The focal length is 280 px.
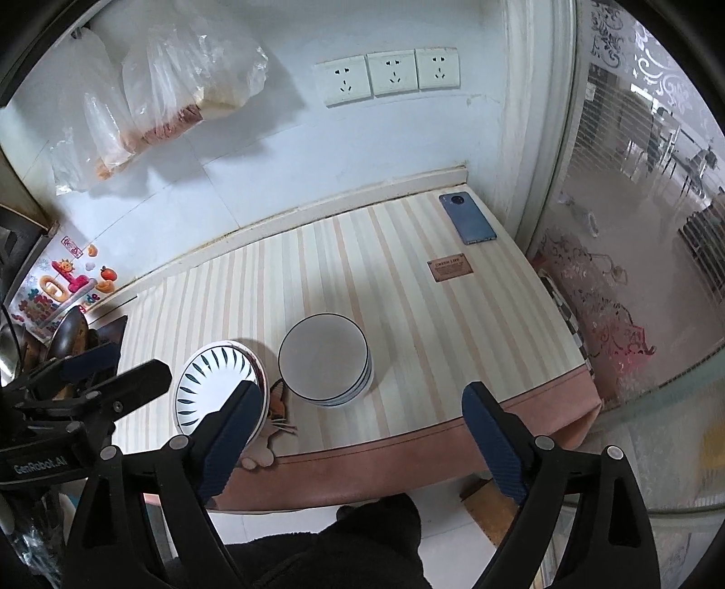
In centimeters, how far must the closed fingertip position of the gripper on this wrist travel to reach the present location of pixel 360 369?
17.3

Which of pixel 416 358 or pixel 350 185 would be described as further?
pixel 350 185

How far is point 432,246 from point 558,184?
29.6 cm

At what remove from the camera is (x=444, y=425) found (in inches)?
12.96

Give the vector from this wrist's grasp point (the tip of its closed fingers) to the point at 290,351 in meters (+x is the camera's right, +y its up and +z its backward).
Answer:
(-0.086, -0.019, -0.199)

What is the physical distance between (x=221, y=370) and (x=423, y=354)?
33.8cm

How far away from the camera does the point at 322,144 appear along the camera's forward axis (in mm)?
469

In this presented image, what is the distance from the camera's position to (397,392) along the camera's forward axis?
0.367 metres

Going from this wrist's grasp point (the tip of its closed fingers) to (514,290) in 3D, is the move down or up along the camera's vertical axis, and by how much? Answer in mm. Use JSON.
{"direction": "up", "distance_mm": 63}

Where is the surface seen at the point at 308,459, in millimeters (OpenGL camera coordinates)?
(-71, -209, -335)

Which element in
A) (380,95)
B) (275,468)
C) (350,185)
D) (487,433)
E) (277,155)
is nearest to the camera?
(487,433)

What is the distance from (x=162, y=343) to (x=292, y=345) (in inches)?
15.70

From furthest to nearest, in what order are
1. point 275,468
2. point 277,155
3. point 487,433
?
point 277,155, point 275,468, point 487,433

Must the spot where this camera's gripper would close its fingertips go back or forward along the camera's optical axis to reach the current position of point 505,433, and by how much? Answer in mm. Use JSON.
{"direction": "back", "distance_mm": 56}

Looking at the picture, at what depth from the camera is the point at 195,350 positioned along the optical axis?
473 mm

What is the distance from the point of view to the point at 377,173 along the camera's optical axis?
0.549 metres

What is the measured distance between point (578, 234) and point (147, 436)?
93.4 cm

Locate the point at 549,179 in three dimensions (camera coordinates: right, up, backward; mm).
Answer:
(362, 243, -401)

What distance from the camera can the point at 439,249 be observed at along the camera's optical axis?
1.604 ft

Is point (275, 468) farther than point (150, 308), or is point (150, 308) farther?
point (150, 308)

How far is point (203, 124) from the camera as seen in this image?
14.37 inches

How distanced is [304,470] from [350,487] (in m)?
0.067

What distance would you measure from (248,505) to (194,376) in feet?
0.794

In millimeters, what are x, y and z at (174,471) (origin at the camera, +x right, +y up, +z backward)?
(-50, -44, -53)

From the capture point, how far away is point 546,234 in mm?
503

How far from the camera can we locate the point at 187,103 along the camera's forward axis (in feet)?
0.862

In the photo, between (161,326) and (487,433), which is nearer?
(487,433)
